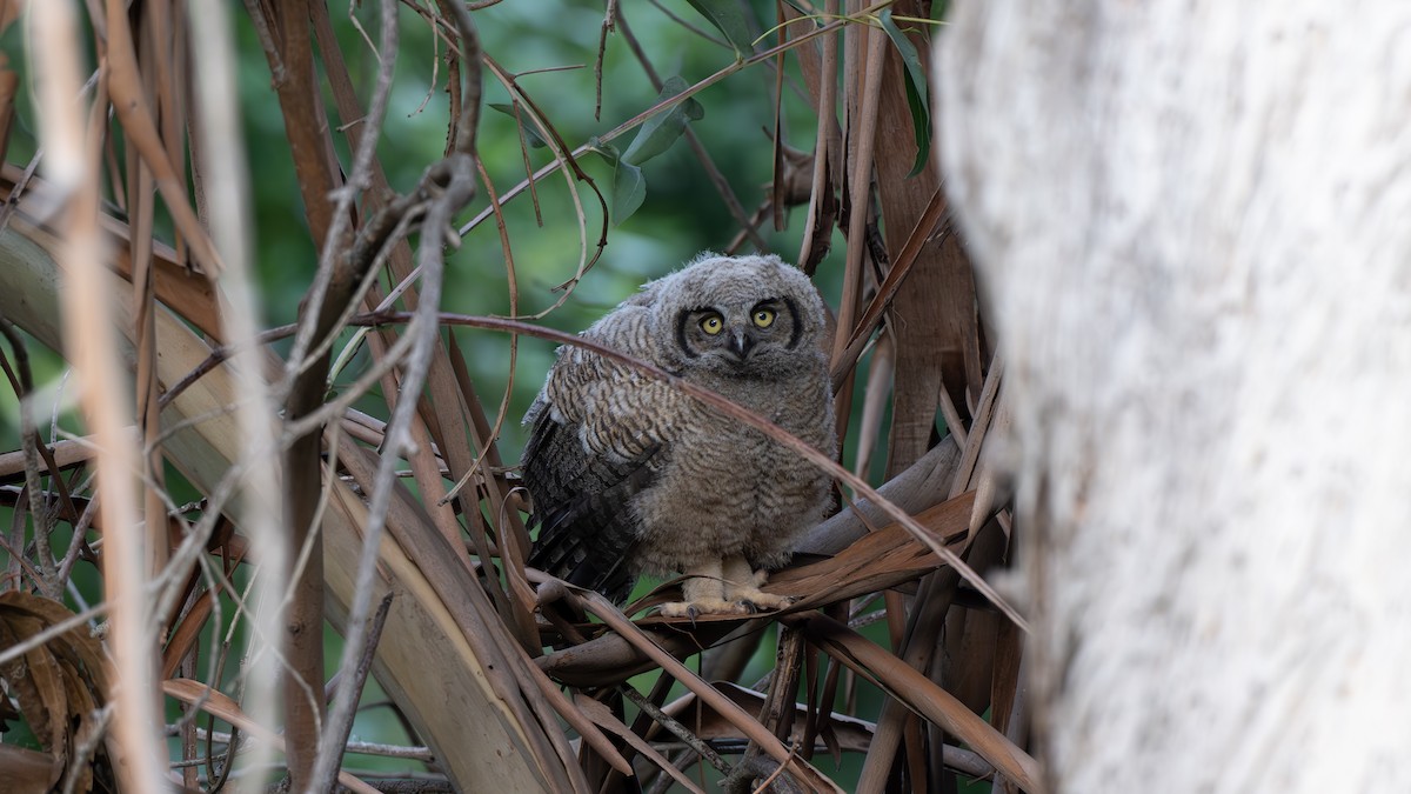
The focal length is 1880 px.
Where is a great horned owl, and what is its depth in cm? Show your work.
Pixel: (676, 445)
Edges: (606, 595), (777, 259)
Span in pixels = √((777 − 606)² + (595 − 259)²) = 377 px
True span ≈ 30.0 cm
Distance from the camera = focal length × true span ÷ span in pixels = 1880 × 30.0 ÷ 377 = 149.6 cm
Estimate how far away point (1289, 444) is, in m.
0.758
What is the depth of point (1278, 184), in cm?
76.1
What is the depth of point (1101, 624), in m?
0.767
